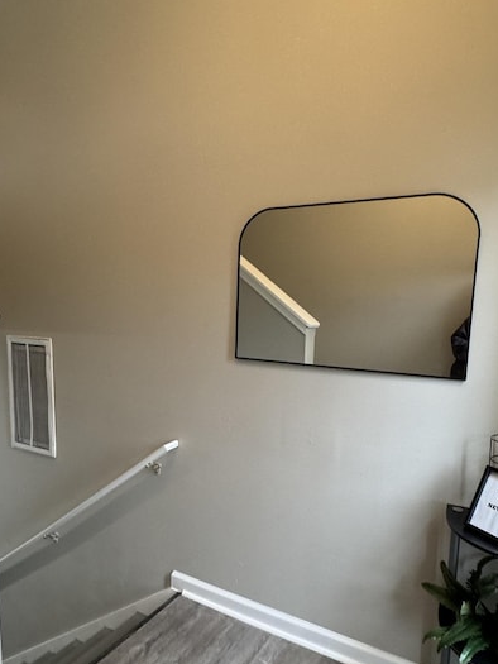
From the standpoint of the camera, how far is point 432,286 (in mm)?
1523

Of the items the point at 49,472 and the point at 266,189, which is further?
the point at 49,472

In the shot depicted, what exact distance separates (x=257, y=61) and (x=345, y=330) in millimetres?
1163

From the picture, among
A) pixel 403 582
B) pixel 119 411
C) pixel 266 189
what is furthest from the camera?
pixel 119 411

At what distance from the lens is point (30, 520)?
2866 millimetres

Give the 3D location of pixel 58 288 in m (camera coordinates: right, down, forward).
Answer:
(-1.09, -0.23, 2.63)

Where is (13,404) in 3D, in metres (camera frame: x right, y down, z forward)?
(-1.54, 0.50, 2.95)

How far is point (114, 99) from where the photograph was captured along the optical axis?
2.33 metres

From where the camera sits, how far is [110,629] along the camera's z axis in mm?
2322

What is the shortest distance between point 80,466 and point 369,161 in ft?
7.38

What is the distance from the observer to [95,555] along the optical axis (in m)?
2.50

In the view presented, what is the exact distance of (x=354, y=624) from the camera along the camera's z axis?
65.8 inches

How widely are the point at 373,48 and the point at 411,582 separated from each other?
6.58 ft

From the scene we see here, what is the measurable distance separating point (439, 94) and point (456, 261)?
58cm

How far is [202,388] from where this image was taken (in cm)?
207

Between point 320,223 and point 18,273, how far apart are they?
2.04m

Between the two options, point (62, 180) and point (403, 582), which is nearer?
point (403, 582)

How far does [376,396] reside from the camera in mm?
1634

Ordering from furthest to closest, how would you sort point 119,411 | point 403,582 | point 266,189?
point 119,411
point 266,189
point 403,582

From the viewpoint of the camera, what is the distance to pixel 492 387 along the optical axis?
143 cm

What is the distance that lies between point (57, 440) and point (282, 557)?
161 centimetres

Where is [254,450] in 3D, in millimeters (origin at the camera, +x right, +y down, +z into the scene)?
(34, 547, 1916)

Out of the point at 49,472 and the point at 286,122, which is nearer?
the point at 286,122
